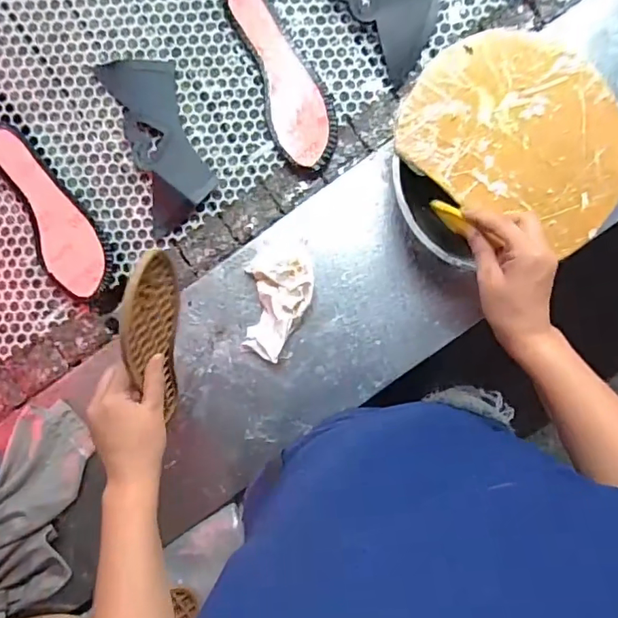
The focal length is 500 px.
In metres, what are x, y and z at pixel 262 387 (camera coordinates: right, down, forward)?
(-0.056, 0.095, 0.598)

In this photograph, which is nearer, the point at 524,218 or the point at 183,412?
the point at 524,218

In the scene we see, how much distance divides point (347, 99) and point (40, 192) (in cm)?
38.8

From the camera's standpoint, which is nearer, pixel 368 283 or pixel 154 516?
pixel 154 516

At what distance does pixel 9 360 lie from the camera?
0.614 metres

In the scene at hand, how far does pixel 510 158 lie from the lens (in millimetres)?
545

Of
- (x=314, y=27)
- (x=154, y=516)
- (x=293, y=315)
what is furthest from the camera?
(x=314, y=27)

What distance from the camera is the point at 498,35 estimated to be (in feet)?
1.791

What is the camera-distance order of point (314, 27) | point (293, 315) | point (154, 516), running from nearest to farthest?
point (154, 516) < point (293, 315) < point (314, 27)

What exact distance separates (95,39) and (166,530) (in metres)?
0.595

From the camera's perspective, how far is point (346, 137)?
635 millimetres

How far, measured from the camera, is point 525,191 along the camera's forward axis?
54.6 cm

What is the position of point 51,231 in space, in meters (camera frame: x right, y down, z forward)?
(-0.311, -0.093, 0.604)

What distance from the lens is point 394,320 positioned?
1.998ft

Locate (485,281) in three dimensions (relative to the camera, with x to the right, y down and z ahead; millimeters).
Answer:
(162, -24, 473)

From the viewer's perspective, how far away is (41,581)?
57.4cm

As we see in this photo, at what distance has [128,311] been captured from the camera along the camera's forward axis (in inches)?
16.23

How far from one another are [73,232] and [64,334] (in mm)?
126

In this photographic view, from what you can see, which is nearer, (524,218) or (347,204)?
(524,218)

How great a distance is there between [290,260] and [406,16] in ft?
1.084

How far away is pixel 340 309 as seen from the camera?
60.3 cm

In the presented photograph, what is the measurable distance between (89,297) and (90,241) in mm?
68

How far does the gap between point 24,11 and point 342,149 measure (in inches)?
16.39
